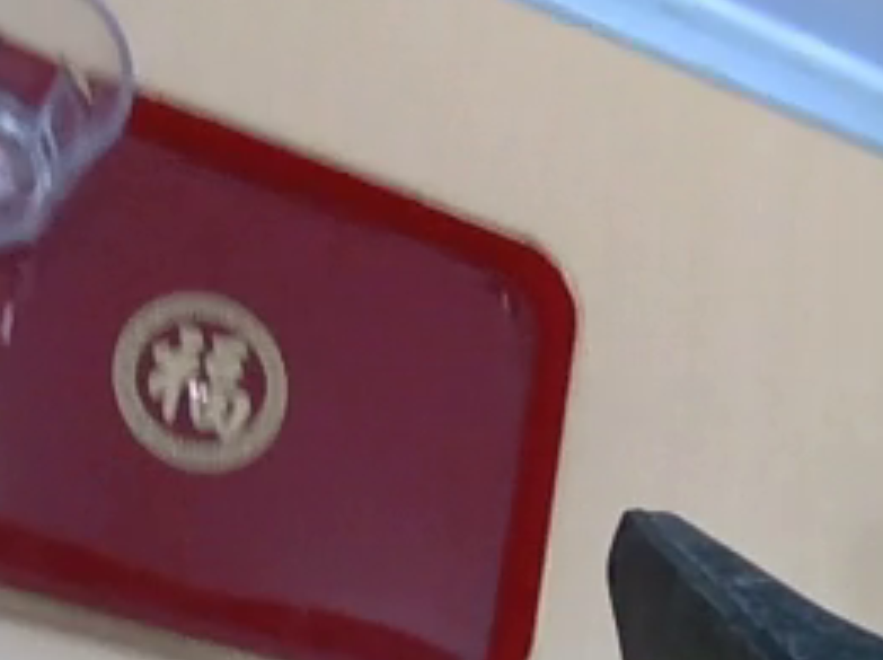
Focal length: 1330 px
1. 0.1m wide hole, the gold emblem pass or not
yes
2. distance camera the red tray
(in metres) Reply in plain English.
It's 0.417m away.
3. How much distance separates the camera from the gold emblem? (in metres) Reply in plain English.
Around 0.415m.
